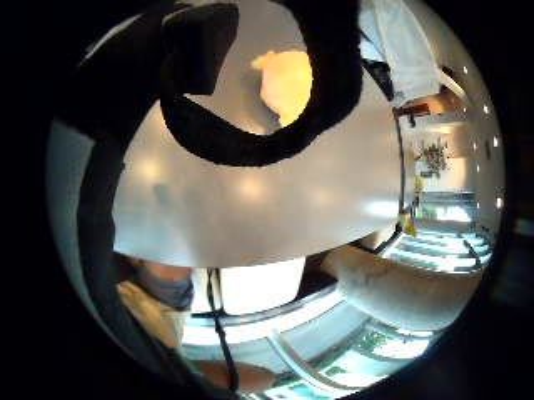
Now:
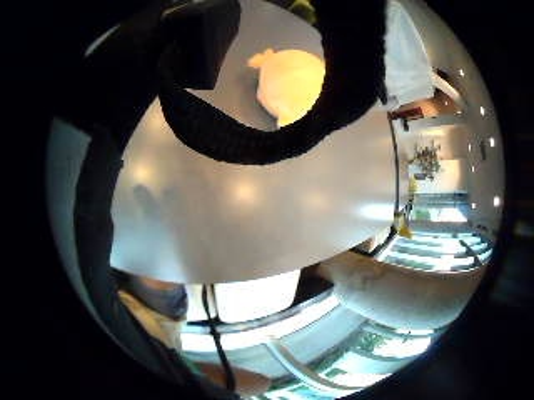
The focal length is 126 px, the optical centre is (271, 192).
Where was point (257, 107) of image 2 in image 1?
[261, 107]
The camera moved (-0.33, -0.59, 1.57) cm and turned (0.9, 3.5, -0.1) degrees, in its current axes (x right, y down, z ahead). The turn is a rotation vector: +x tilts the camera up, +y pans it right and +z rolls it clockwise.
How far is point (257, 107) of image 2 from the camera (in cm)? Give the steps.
In image 1: (261, 107)
Lens distortion: too large to triangulate
Estimated depth ≈ 20.2 cm
